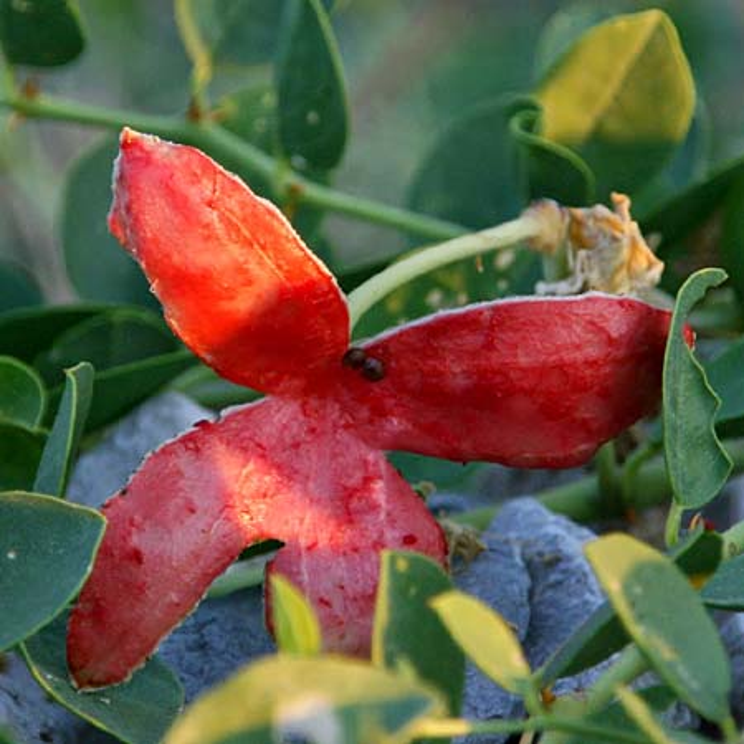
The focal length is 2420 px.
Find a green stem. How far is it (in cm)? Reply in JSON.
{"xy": [440, 258], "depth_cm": 30.3}
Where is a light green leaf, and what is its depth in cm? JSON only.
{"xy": [691, 409], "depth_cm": 27.4}
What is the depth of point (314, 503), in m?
0.277
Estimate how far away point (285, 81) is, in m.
0.347
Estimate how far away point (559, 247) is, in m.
0.317
